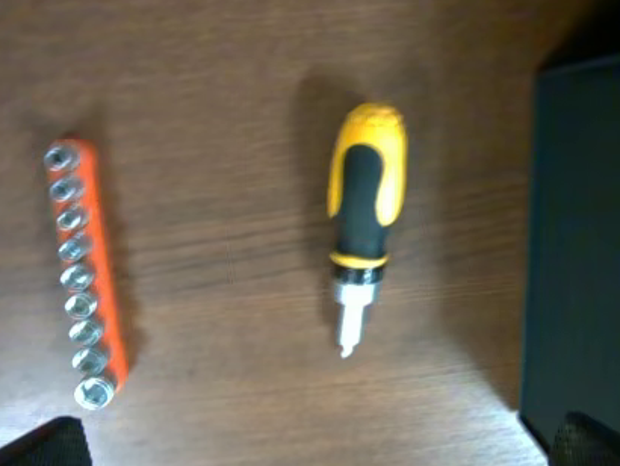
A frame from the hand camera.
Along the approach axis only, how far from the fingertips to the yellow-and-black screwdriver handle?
About 4.8 inches
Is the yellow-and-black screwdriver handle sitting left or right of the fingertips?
Right
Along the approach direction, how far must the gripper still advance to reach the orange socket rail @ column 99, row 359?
About 4.4 inches
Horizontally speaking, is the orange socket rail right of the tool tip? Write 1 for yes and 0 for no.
0
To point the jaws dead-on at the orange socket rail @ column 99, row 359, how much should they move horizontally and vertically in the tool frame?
Left by 4.0 inches, then down by 2.5 inches
